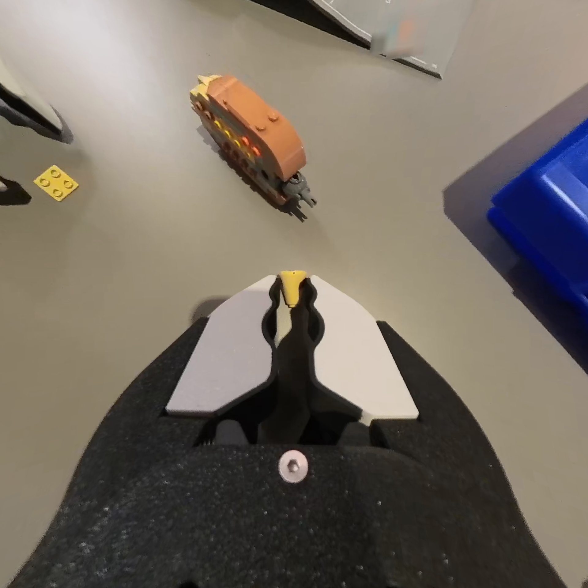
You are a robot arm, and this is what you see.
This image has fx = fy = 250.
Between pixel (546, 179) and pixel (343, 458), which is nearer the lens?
pixel (343, 458)
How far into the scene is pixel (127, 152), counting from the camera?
0.163 m
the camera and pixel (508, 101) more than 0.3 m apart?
no
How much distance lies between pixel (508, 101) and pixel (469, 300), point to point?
0.158 m
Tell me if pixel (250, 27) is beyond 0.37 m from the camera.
no
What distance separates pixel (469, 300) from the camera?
0.154 m
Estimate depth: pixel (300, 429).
0.136 m
